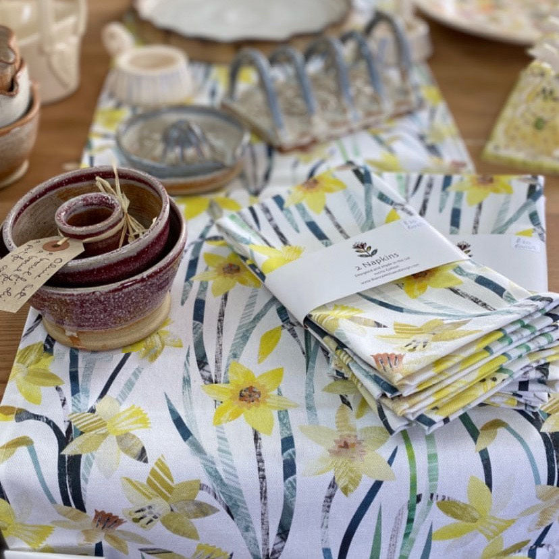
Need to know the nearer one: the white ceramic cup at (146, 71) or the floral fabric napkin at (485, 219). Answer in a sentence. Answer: Of the white ceramic cup at (146, 71) and the floral fabric napkin at (485, 219), the one in front from the camera's view is the floral fabric napkin.
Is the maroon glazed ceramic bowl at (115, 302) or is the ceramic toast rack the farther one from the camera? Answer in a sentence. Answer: Comparing the ceramic toast rack and the maroon glazed ceramic bowl at (115, 302), the more distant object is the ceramic toast rack.
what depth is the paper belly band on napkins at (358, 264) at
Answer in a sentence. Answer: The camera is separated from the paper belly band on napkins at (358, 264) by 781mm.
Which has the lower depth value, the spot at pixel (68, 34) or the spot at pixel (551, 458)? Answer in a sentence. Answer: Between the spot at pixel (68, 34) and the spot at pixel (551, 458), the one closer to the camera is the spot at pixel (551, 458).
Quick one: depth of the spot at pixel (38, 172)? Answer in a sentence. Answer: The spot at pixel (38, 172) lies at roughly 965mm from the camera.
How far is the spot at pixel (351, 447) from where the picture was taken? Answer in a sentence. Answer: The distance from the camera to the spot at pixel (351, 447) is 724mm.
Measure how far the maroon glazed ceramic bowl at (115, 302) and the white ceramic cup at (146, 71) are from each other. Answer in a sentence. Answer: The actual distance between the maroon glazed ceramic bowl at (115, 302) and the white ceramic cup at (146, 71) is close to 412mm.
